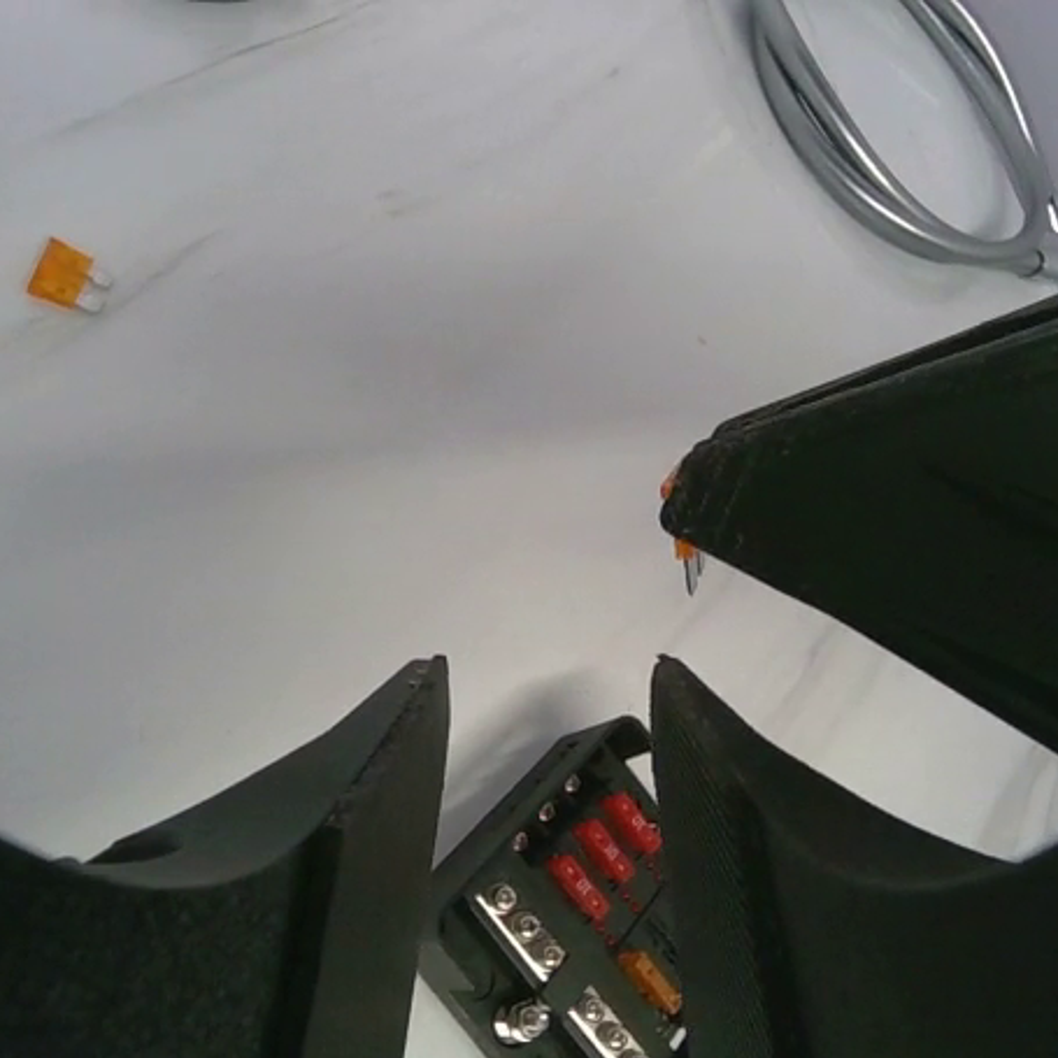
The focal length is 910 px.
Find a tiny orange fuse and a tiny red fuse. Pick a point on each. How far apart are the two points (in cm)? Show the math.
Tiny orange fuse: pixel (66, 277), depth ≈ 25.4 cm
Tiny red fuse: pixel (591, 905), depth ≈ 24.2 cm
Gap across the image ≈ 22.6 cm
Depth gap = 25.4 − 24.2 = 1.2 cm
Straight-line distance = √(gap across the image² + depth gap²) = √(22.6² + 1.2²) = 22.6 cm
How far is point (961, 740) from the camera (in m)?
0.396
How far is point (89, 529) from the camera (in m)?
0.238
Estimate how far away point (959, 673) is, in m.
0.116
